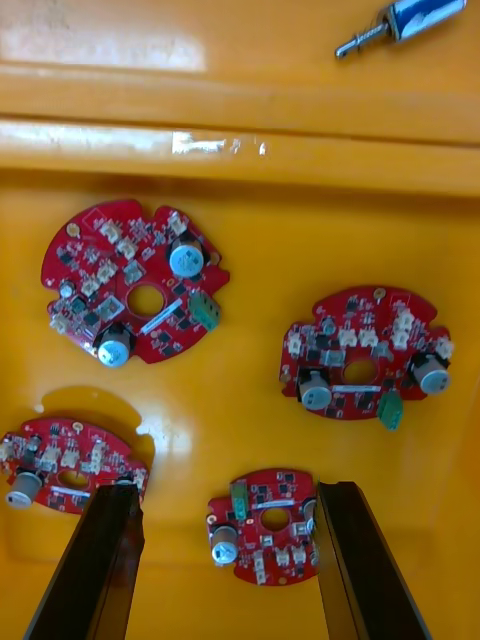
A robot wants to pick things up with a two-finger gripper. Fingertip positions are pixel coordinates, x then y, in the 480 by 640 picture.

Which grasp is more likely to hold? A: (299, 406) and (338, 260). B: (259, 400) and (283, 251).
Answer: A

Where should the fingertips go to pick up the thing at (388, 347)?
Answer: [[356, 420], [416, 278]]

